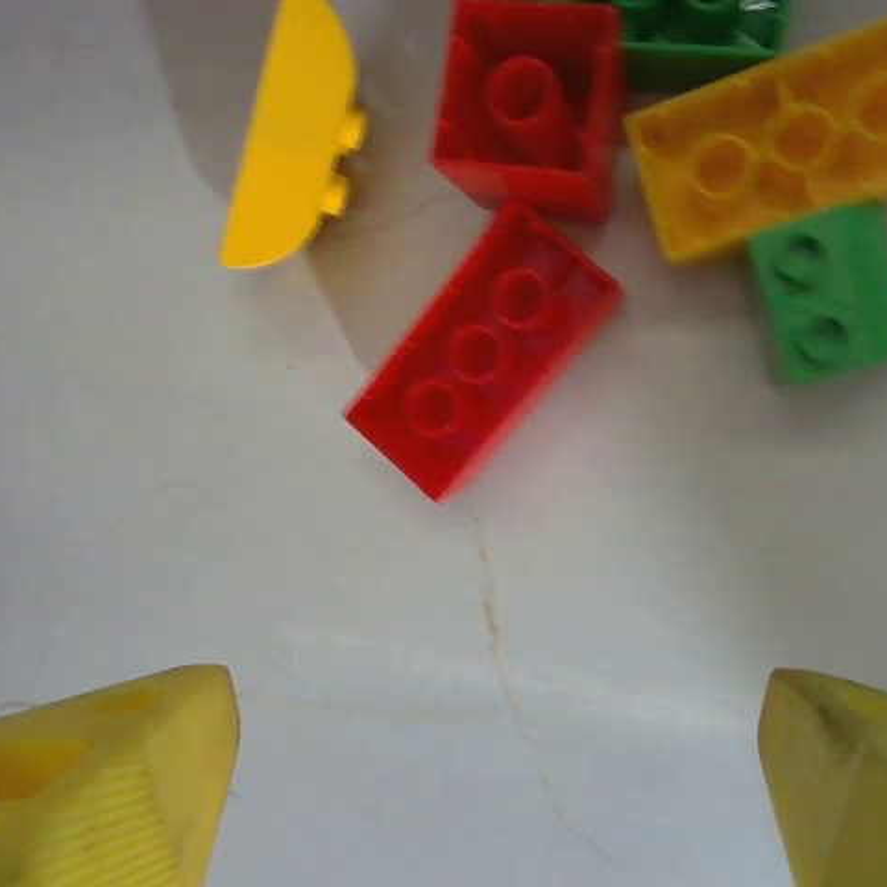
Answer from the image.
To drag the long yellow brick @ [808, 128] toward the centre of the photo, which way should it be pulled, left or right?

left

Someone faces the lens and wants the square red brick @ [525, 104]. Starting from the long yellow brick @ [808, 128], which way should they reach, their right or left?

right

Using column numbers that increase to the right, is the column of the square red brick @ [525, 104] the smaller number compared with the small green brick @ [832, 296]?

yes

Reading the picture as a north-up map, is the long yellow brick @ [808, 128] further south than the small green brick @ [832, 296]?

no

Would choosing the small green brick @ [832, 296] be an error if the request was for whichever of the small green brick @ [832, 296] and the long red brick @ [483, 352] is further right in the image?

no

